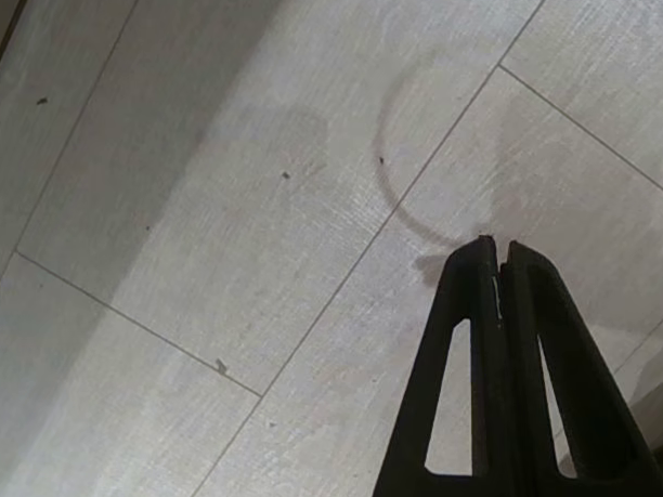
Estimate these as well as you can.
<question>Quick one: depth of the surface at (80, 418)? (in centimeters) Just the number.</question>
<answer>53.7</answer>
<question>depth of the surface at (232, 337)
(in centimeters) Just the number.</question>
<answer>49.5</answer>
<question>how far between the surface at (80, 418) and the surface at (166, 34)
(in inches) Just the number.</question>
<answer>11.1</answer>
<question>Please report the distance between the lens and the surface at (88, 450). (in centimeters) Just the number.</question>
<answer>54.6</answer>
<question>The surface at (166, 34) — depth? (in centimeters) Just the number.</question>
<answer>43.4</answer>
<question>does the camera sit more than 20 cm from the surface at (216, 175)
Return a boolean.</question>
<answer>True</answer>
